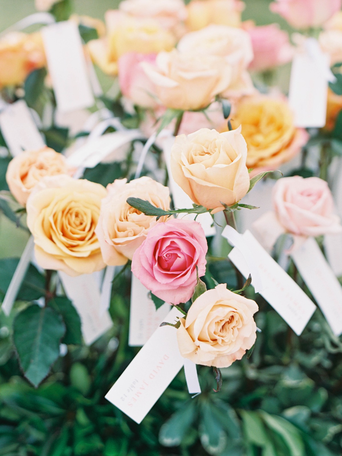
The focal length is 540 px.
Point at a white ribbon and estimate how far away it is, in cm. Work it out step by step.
Position in the image: (246, 254)
Endpoints: (227, 225), (262, 289)
Size in the image = sqrt((262 - 227)**2 + (289 - 225)**2) = 73 px
True size ~ 5.1 cm
Depth = focal length * true size / size in the image = 540 * 5.1 / 73 = 37.7 cm
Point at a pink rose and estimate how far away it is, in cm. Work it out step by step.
Position in the image: (172, 260)
Endpoints: (158, 297), (185, 221)
Size in the image = sqrt((185 - 158)**2 + (297 - 221)**2) = 81 px
True size ~ 5.5 cm
Depth = focal length * true size / size in the image = 540 * 5.5 / 81 = 36.7 cm
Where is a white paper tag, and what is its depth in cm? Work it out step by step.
Position in the image: (148, 373)
Endpoints: (125, 413), (182, 315)
Size in the image = sqrt((182 - 125)**2 + (413 - 315)**2) = 113 px
True size ~ 8.2 cm
Depth = focal length * true size / size in the image = 540 * 8.2 / 113 = 39.2 cm
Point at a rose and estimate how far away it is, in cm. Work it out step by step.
Position in the image: (66, 224)
Endpoints: (59, 175), (73, 275)
Size in the image = sqrt((73 - 59)**2 + (275 - 175)**2) = 101 px
True size ~ 7.9 cm
Depth = focal length * true size / size in the image = 540 * 7.9 / 101 = 42.2 cm
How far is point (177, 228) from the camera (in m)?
0.36
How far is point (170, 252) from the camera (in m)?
0.36
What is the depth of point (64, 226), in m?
0.42
